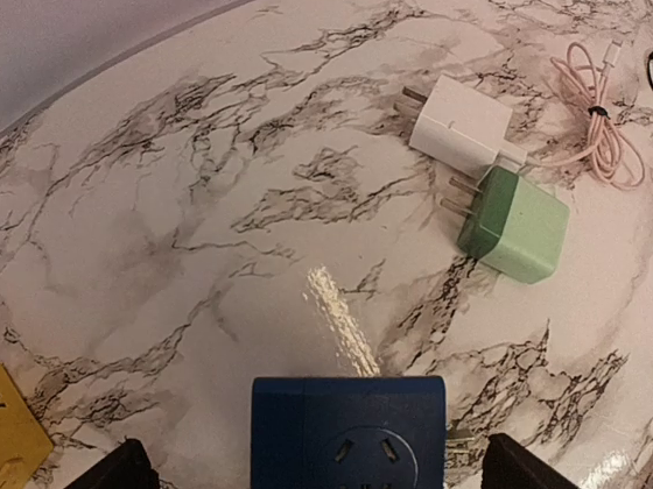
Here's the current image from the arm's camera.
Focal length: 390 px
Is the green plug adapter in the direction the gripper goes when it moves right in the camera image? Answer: yes
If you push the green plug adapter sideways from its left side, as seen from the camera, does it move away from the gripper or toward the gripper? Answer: away from the gripper
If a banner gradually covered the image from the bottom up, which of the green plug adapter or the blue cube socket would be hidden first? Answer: the blue cube socket
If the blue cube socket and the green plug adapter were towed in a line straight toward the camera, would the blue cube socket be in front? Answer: yes
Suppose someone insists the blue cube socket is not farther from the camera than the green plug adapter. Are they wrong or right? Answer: right
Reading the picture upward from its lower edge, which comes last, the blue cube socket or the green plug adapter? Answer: the green plug adapter
